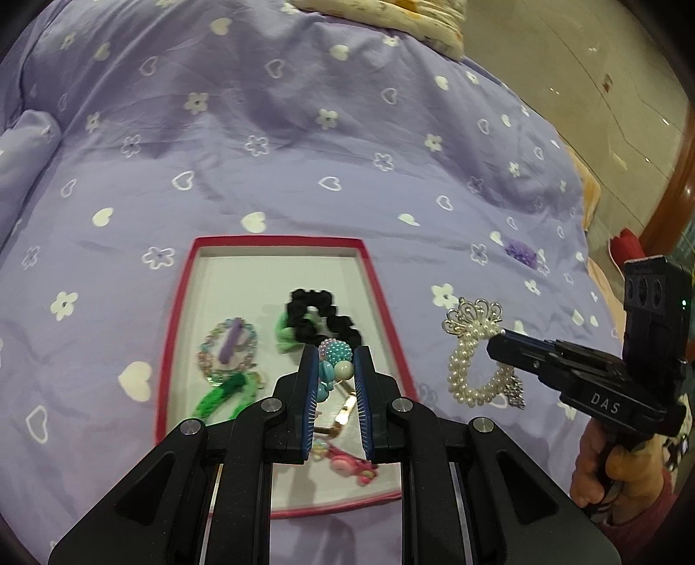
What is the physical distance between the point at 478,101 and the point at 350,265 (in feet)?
1.79

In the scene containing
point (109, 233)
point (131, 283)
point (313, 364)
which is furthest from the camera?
point (109, 233)

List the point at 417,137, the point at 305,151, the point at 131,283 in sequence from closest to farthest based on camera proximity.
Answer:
the point at 131,283 → the point at 305,151 → the point at 417,137

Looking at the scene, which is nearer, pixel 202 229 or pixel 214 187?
pixel 202 229

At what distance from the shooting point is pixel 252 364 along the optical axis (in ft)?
0.76

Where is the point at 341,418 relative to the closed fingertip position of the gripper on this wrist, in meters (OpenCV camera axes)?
(0.005, 0.072, 0.068)

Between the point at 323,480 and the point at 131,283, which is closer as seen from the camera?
the point at 323,480

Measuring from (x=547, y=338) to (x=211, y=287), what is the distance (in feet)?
1.66

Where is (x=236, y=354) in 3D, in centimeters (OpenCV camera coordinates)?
(-8.7, 6.0, 21.9)

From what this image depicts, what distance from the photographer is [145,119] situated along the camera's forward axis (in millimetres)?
309

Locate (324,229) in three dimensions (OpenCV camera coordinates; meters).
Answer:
(-0.016, -0.081, 0.376)

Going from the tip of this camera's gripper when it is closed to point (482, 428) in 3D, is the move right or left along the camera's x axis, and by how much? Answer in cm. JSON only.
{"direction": "right", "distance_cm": 4.4}

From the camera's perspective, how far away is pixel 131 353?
197mm

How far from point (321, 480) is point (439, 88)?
2.251 feet

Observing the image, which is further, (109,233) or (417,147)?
(417,147)

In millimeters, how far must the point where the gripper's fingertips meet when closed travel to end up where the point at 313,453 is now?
109

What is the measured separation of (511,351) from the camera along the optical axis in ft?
0.49

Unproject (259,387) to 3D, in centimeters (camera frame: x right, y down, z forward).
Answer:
(-6.6, 8.8, 21.6)

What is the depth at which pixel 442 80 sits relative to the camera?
43.0 centimetres

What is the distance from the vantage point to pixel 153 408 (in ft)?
0.57

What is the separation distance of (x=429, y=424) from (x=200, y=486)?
0.07m

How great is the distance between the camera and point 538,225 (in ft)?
1.93

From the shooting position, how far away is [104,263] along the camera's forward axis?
240mm

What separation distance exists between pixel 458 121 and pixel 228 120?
475mm

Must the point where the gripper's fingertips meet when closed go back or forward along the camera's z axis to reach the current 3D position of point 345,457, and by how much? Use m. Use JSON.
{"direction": "forward", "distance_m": 0.043}

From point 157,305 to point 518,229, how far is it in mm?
769

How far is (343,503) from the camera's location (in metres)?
0.15
